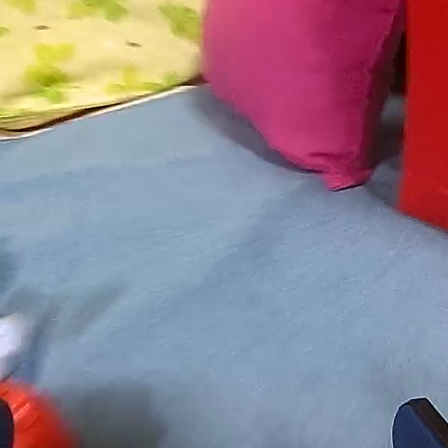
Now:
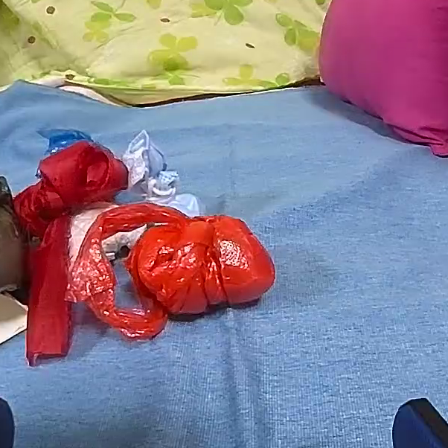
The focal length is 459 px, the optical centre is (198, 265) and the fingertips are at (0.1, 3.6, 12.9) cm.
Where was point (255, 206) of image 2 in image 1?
[89, 314]
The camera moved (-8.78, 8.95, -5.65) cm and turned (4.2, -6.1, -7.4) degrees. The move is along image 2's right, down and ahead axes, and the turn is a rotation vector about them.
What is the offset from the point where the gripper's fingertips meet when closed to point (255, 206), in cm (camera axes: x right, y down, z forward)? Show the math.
Same point in image 1: (89, 314)
Lens distortion: small
Corrected for the turn = (89, 314) rotated by (-4.2, 6.1, 7.4) degrees = (131, 336)
Parallax in y = 336 - 206 = 130 px
Pixels from centre = 336 - 265 = 71 px
Depth = (focal length * move down - pixels from centre * move ahead) / parallax = (459 * 8.95 - 71 * (-5.65)) / 130 = (4108.05 - (-401.15)) / 130 = 4509.2 / 130 = 34.7 cm
Right of the camera = (x - centre x) * depth / focal length = (255 - 198) * 34.7 / 459 = 4.3 cm
Down from the camera = (y - centre y) * depth / focal length = (206 - 265) * 34.7 / 459 = -4.5 cm
From the fingertips = (right, down, depth) - fingertips = (4.3, -4.5, 34.7) - (0.1, 3.6, 12.9) = (4.2, -8.1, 21.8) cm
Between the fingers? no
